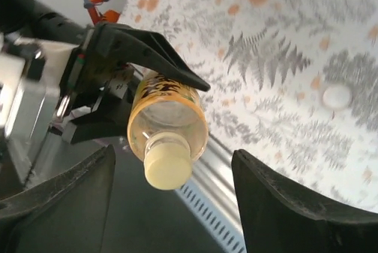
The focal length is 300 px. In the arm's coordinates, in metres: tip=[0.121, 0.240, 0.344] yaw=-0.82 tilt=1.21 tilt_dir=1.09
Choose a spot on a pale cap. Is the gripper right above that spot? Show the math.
Pale cap: pixel (168, 164)
Spot straight below the gripper: (338, 169)
Error right in the image: about -0.023 m
Error up in the image: about -0.004 m
Image right, in the arm's axes = (cos(yaw), sin(yaw)) = (cos(-0.82), sin(-0.82)) = (0.682, -0.731)
Image up, in the arm's axes = (-sin(yaw), cos(yaw)) = (0.731, 0.682)
Move = error right * image right + error up * image up = -0.023 * (0.682, -0.731) + (-0.004) * (0.731, 0.682) = (-0.019, 0.014) m
New position = tip + move = (0.121, 0.240) + (-0.019, 0.014) = (0.102, 0.254) m
Distance to move = sqrt((-0.019)^2 + 0.014^2) = 0.024 m
Lined up (within 0.02 m)? 0.024 >= 0.02, so no
